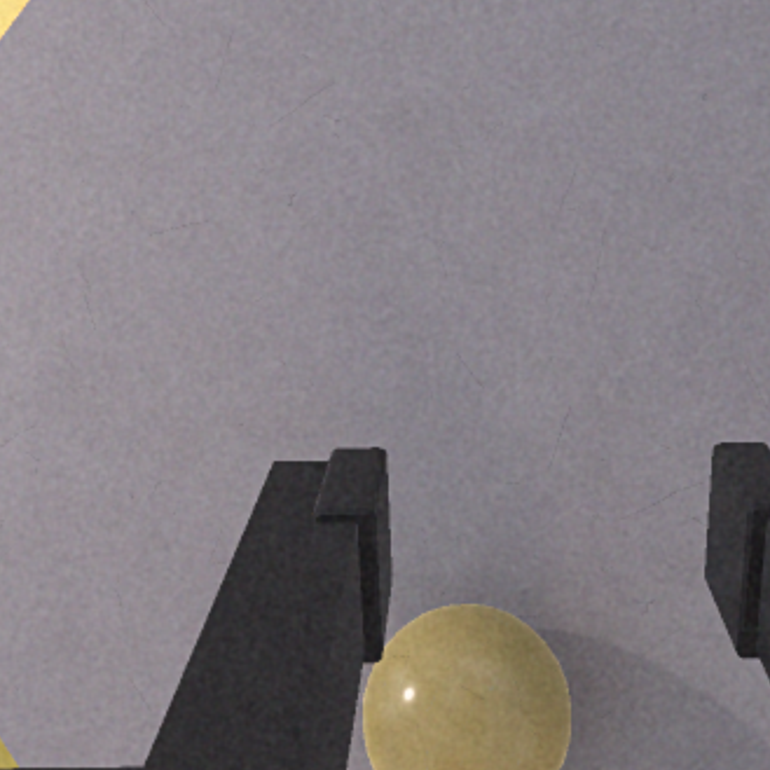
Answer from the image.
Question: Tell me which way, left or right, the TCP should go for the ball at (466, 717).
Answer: left

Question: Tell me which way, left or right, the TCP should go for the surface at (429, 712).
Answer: left

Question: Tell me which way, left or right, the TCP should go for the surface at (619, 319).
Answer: right

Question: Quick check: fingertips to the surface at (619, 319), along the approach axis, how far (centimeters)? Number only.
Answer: 15.1

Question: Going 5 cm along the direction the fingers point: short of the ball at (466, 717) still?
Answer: Yes

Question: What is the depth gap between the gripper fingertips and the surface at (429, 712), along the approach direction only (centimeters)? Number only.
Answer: 8.6

